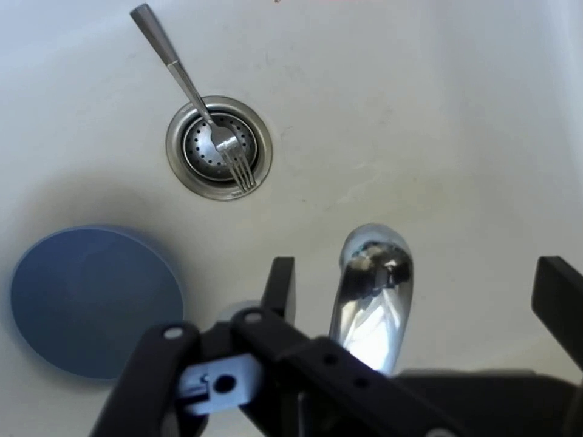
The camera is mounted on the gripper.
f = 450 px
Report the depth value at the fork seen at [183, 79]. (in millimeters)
Roughly 472 mm from the viewpoint.

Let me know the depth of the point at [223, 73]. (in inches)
I'd say 19 in.

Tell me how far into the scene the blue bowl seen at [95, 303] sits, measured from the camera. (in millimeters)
About 522 mm from the camera.

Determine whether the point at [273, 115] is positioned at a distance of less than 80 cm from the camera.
yes

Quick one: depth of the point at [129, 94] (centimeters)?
About 48 cm.

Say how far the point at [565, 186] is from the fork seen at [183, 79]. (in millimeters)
404 mm or so.

